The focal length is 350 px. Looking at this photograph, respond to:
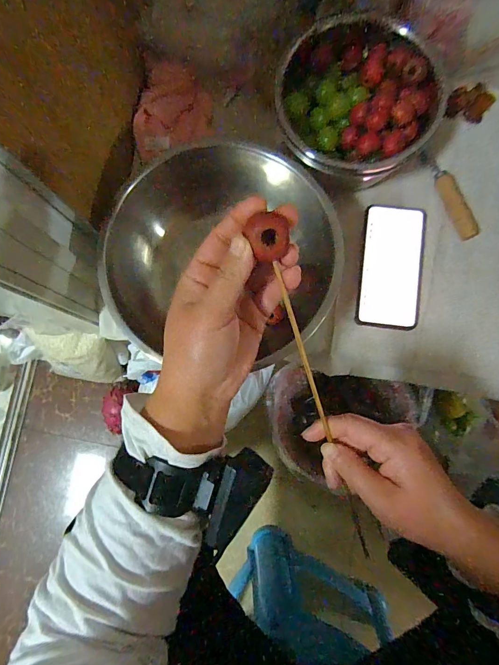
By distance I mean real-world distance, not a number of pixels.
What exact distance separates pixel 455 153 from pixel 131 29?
1.423ft

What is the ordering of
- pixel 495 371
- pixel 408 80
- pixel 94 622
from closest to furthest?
pixel 94 622, pixel 408 80, pixel 495 371

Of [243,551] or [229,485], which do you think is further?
[243,551]

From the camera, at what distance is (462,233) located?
473 millimetres

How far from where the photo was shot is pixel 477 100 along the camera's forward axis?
1.584 feet

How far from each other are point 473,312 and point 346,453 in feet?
1.038

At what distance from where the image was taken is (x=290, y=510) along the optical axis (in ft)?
2.303

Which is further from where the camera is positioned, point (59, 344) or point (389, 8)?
point (59, 344)

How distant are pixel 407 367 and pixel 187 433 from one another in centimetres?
34.5

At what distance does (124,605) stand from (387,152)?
1.645ft

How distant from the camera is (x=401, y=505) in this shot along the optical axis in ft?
0.806

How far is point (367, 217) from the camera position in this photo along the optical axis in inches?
18.87

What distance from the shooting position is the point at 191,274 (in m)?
0.241

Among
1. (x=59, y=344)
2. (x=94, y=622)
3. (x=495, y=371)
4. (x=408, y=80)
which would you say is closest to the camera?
(x=94, y=622)

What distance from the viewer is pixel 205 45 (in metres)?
0.460

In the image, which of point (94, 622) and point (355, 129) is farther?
point (355, 129)

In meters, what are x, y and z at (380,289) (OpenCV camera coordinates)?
(0.168, -0.054, 0.458)

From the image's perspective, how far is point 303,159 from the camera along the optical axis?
1.365ft

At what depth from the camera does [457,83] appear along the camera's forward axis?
479mm

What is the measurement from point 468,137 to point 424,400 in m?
0.384

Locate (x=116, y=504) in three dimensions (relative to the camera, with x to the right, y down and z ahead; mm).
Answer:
(-90, 116, 227)

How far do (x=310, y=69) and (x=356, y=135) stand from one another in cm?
10.6

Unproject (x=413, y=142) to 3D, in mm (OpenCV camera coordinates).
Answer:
(189, -219, 421)
